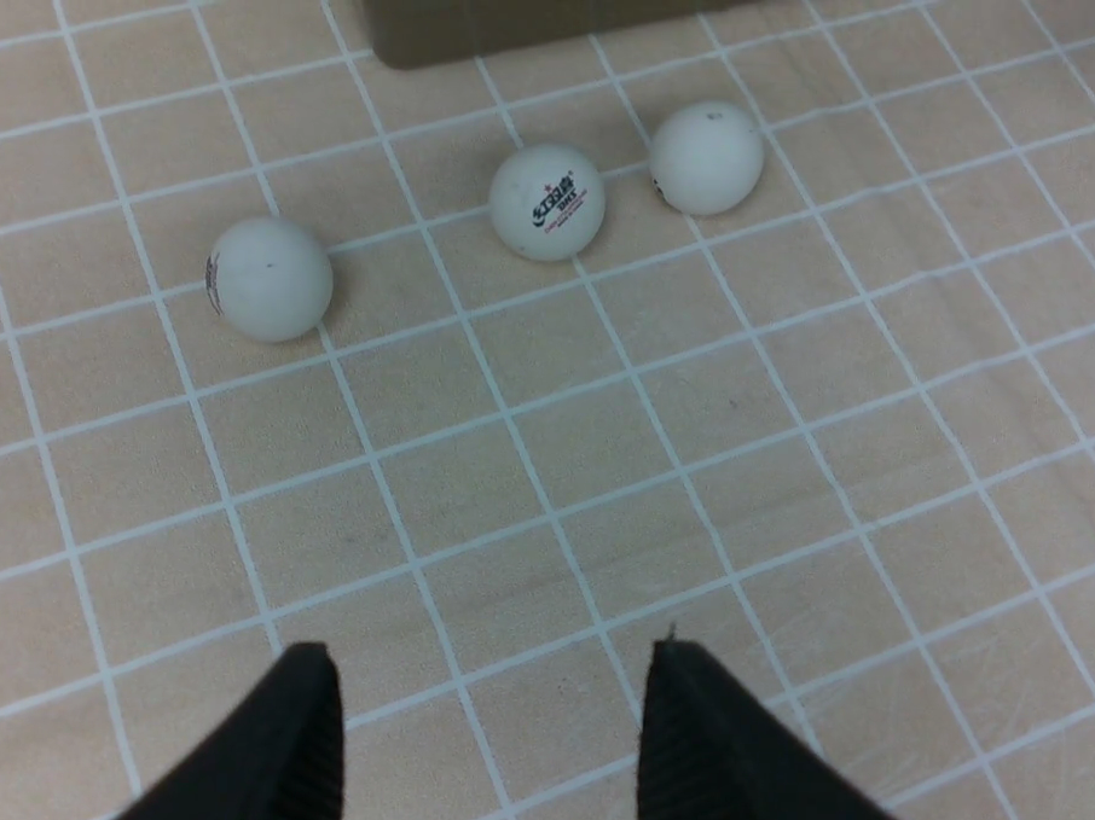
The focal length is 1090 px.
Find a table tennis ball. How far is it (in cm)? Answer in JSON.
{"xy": [546, 185], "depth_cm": 35.9}
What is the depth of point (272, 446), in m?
0.354
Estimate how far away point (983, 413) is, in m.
0.387
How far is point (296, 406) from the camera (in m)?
0.360
